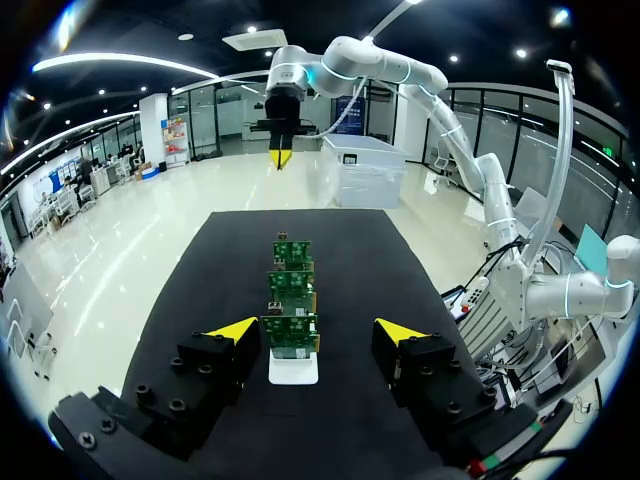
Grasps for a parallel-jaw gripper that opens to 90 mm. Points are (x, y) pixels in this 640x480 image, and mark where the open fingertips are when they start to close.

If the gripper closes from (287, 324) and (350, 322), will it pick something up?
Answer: No

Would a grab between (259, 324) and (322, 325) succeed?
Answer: Yes

